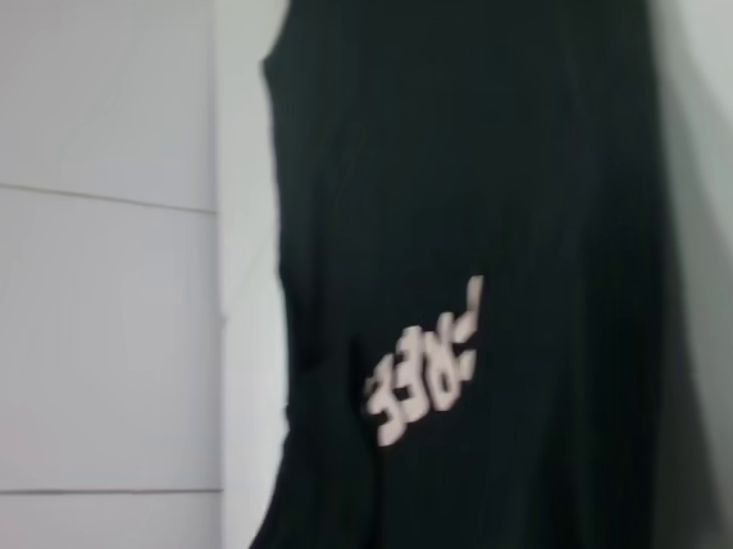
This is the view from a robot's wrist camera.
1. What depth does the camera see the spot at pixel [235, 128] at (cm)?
105.9 centimeters
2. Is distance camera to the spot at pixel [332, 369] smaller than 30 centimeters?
No
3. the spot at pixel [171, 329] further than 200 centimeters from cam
No
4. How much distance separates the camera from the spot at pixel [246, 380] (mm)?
896 millimeters
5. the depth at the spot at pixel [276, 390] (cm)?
77.0 centimeters
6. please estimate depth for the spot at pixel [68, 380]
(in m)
0.976 meters
